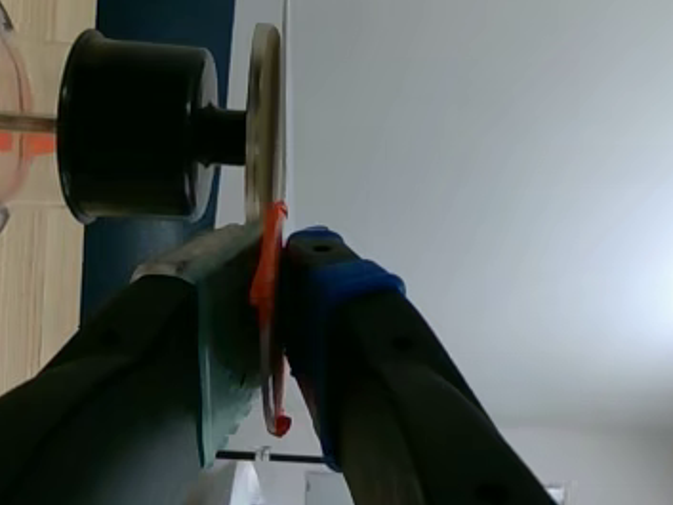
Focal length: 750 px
**Question:** Please determine whether the spot at pixel [378, 181] is closer to the camera than the spot at pixel [164, 317]. Return a boolean.
**Answer:** False

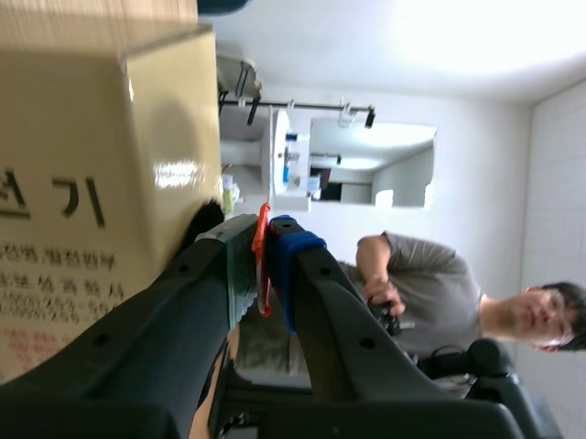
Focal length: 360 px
**Question:** Please determine whether the spot at pixel [518, 48] is closer to the camera than the spot at pixel [535, 387]. Return a boolean.
**Answer:** True

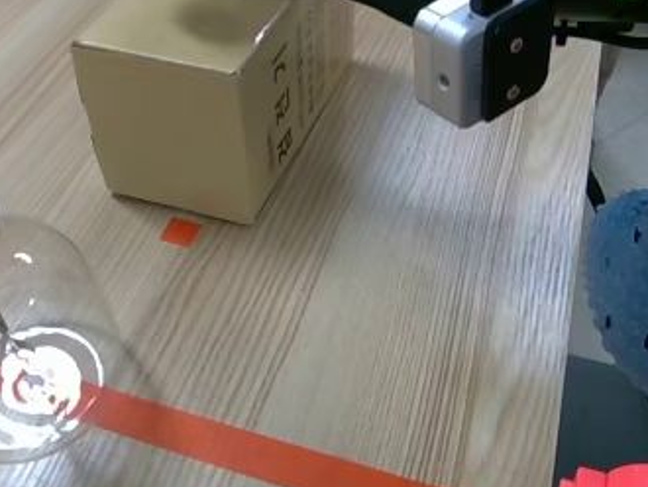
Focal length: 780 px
**Question:** Please determine whether the spot at pixel [586, 85] is closer to the camera than the flask at [8, 344]. Return a boolean.
**Answer:** False

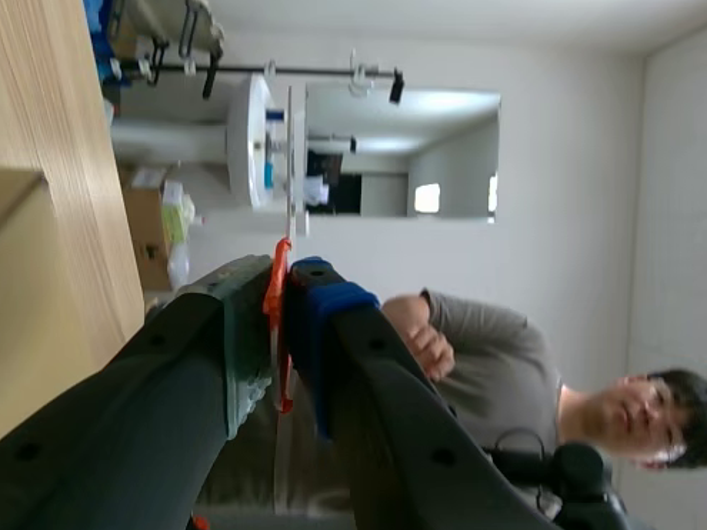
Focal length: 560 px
**Question:** Please determine whether the person at [499, 365] is closer to the camera than the paddle at [290, 177]. Return a boolean.
**Answer:** True

